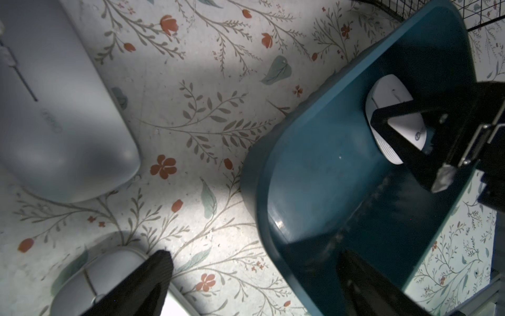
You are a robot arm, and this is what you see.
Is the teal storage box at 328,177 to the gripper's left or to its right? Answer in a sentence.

With the gripper as reference, the teal storage box at 328,177 sits to the right.

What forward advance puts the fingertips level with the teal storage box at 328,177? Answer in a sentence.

The approach depth from the fingertips to the teal storage box at 328,177 is about 91 mm.

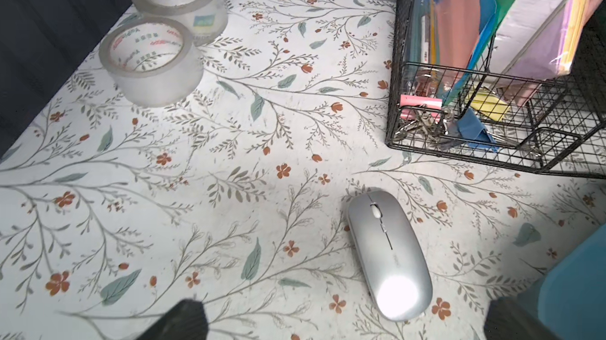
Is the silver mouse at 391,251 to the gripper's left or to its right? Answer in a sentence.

With the gripper as reference, the silver mouse at 391,251 sits to the right.

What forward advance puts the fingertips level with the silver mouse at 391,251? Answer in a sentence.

The approach depth from the fingertips to the silver mouse at 391,251 is about 133 mm.

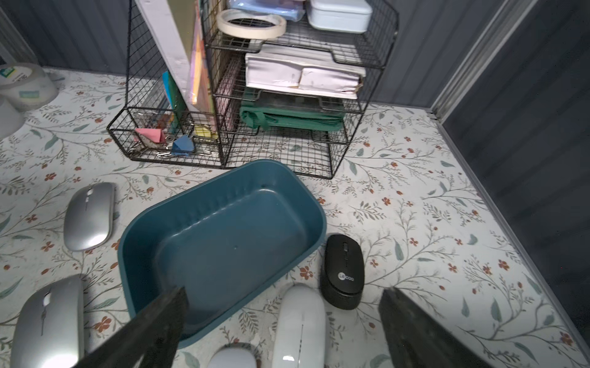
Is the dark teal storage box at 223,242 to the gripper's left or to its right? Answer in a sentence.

With the gripper as reference, the dark teal storage box at 223,242 sits to the left.

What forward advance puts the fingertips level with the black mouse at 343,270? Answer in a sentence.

The approach depth from the fingertips to the black mouse at 343,270 is about 146 mm.

